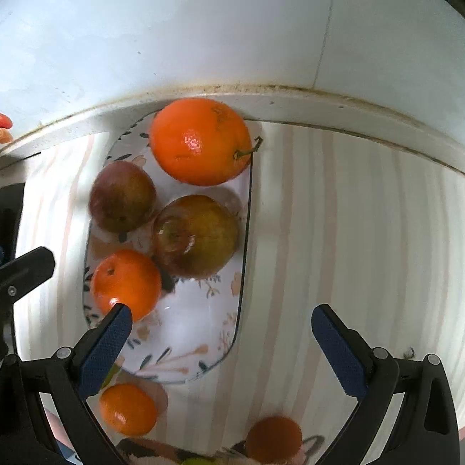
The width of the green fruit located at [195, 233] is 59 mm.
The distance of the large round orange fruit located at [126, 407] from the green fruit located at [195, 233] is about 182 mm.
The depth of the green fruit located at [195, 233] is 146 mm.
